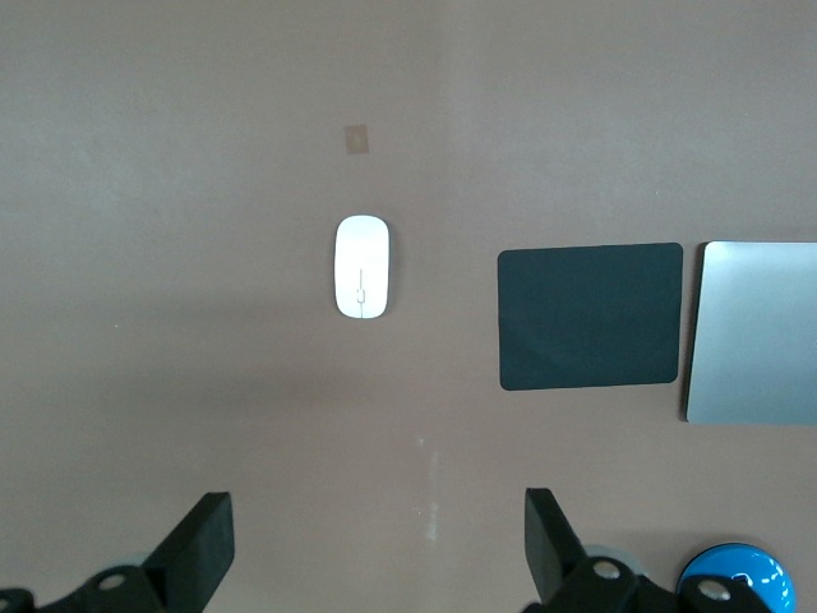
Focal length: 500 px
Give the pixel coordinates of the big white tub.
Not visible.
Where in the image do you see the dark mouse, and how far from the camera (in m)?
Not found.
